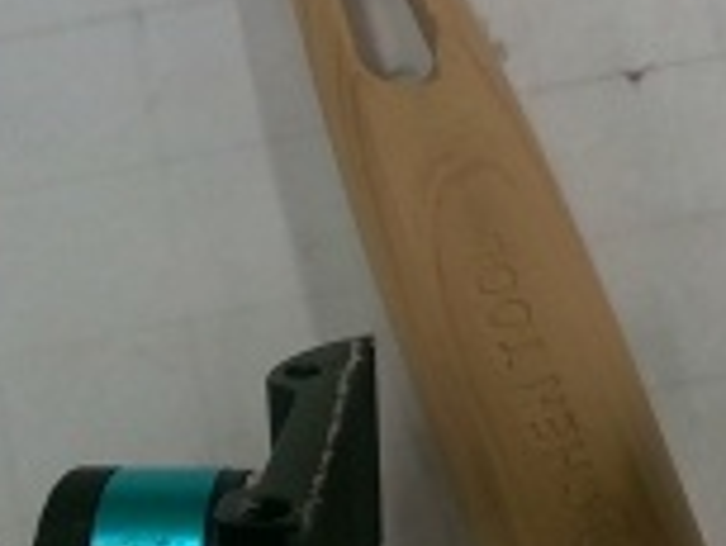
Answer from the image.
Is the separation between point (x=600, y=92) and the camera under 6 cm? No.
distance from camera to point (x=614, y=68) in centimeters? 12.9
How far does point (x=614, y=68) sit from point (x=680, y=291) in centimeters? 2.9
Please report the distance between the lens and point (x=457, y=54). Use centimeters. 11.5
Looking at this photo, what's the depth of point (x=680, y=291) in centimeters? 12.3
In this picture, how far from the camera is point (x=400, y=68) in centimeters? 13.0
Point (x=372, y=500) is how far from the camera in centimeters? 10.8
